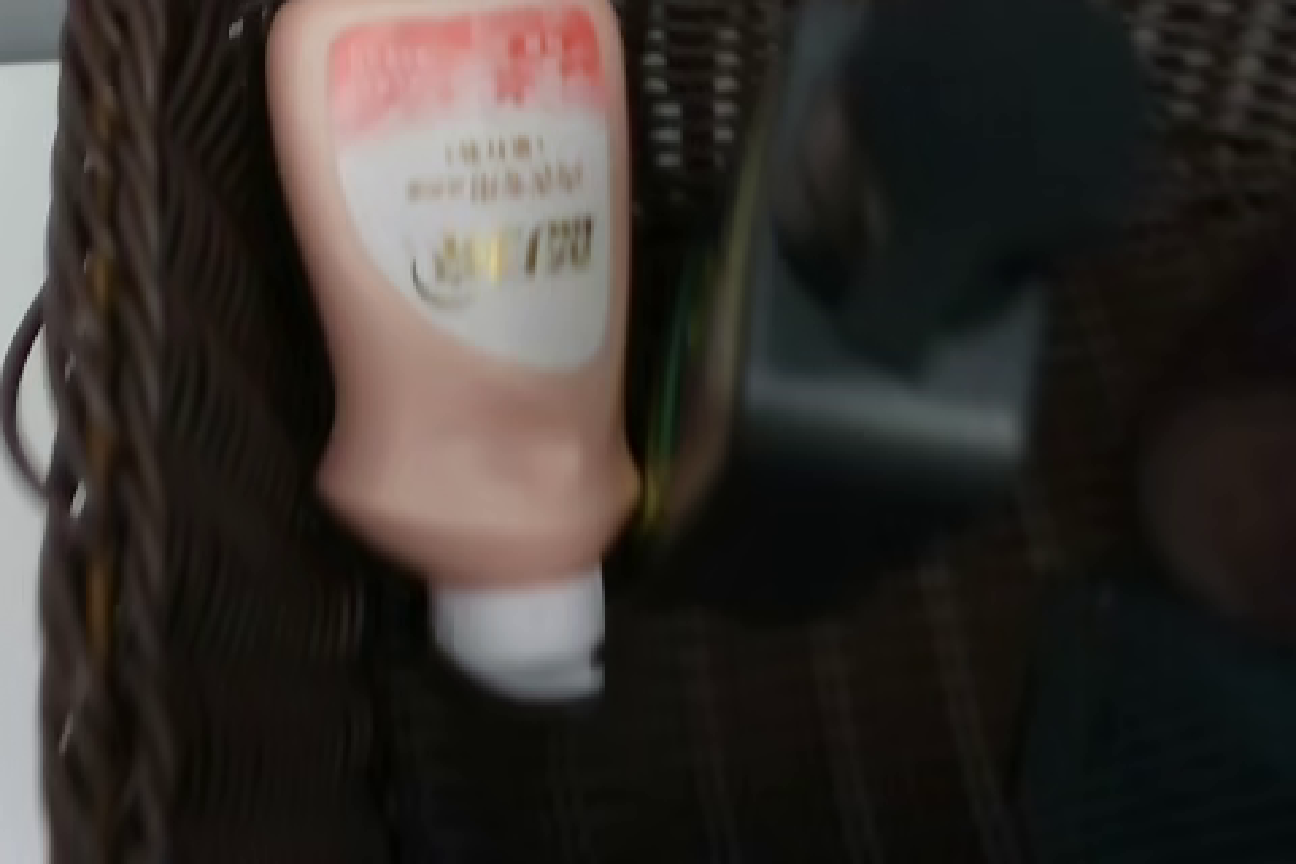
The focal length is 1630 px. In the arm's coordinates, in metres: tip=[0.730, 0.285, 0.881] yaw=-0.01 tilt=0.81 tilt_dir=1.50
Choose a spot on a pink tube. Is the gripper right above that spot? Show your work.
Pink tube: at (471, 292)
Going straight down, the gripper lands at: (410, 799)
Error right in the picture ≈ 0.007 m
Error up in the picture ≈ 0.066 m
Picture right, in the arm's axes = (cos(yaw), sin(yaw)) = (cos(-0.01), sin(-0.01)) = (1.000, -0.010)
Picture up, in the arm's axes = (-sin(yaw), cos(yaw)) = (0.010, 1.000)
Move = error right × picture right + error up × picture up = 0.007 × (1.000, -0.010) + 0.066 × (0.010, 1.000) = (0.008, 0.066) m
New position = tip + move = (0.730, 0.285) + (0.008, 0.066) = (0.738, 0.351) m
Distance to move = √(0.008² + 0.066²) = 0.066 m
Lined up (within 0.02 m)? 0.066 ≥ 0.02, so no
